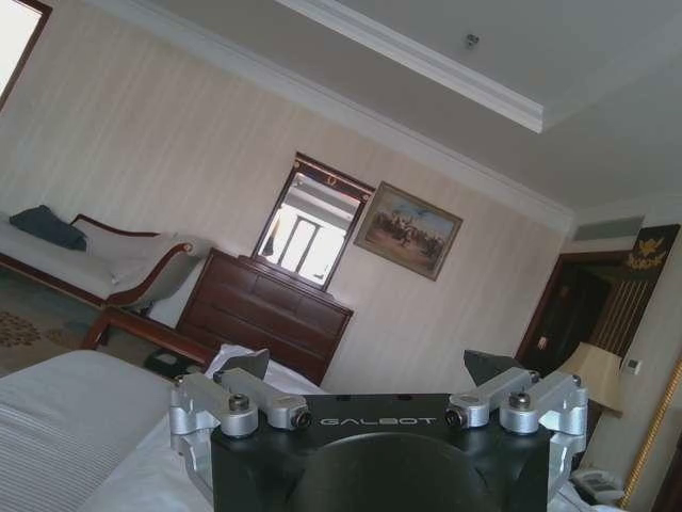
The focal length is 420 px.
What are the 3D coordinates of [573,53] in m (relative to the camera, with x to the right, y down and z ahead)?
(1.210, -1.099, 2.203)

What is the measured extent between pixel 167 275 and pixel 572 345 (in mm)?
3267

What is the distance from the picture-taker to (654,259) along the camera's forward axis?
2695 millimetres

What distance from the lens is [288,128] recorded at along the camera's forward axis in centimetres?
358.3

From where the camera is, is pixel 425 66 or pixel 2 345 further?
pixel 425 66

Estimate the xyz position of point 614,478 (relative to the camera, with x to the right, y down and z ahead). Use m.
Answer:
(1.404, 1.123, 2.178)

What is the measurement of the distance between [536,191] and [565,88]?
1371mm

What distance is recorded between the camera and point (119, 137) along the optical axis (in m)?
3.451

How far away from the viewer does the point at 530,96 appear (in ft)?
8.877

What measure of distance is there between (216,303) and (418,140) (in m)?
2.164

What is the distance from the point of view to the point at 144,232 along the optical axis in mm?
3451

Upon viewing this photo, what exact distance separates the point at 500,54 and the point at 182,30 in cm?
258.4

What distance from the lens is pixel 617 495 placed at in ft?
6.754

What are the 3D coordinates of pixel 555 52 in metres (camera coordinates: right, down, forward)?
(1.135, -1.126, 2.245)

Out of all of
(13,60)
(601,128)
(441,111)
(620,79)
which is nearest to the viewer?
(620,79)

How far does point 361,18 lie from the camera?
8.639 ft

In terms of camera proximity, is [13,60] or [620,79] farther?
[13,60]

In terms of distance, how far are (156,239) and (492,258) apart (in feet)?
9.286

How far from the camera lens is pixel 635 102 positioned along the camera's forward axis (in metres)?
2.159

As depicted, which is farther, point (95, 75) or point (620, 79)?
point (95, 75)

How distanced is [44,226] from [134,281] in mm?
942

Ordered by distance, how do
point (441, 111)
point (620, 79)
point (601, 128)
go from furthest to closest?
point (441, 111) → point (601, 128) → point (620, 79)

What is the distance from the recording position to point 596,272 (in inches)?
137.79
